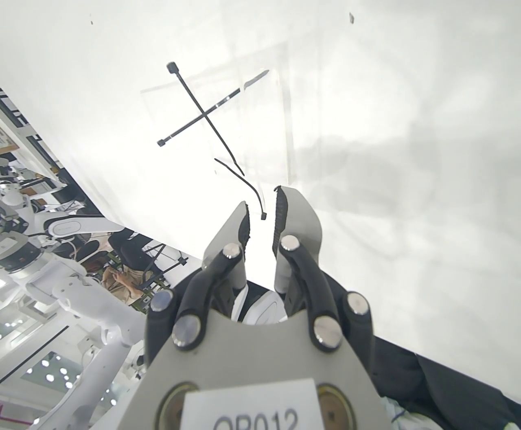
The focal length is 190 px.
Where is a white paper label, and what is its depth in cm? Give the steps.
Pixel: (288, 405)
Opposite edges: (184, 404), (318, 404)
Span in pixels = 318 - 184 = 134 px
Physical span ≈ 3.3 cm
Depth = focal length × physical span / span in pixels = 190 × 3.3 / 134 = 4.7 cm
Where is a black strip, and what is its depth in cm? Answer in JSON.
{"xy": [66, 327], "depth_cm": 397.4}
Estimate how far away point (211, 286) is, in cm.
7.4
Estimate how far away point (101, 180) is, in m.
0.436
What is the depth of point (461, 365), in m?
0.173
